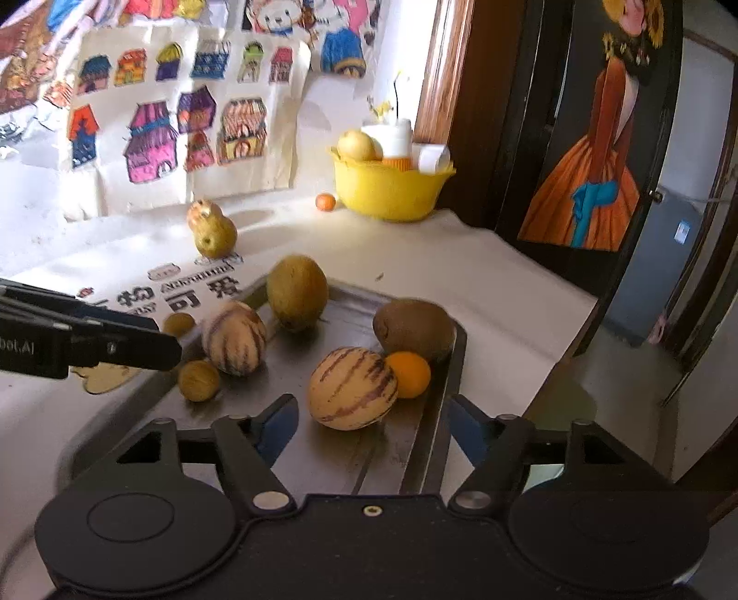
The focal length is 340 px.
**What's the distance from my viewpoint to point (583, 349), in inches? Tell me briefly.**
It's roughly 54.9 in from the lens.

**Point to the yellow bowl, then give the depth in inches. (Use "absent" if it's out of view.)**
(387, 194), 19.4 in

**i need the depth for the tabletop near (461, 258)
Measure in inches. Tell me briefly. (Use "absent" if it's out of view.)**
Around 18.7 in.

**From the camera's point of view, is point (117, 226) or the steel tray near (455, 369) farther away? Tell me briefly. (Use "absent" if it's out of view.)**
The farther one is point (117, 226).

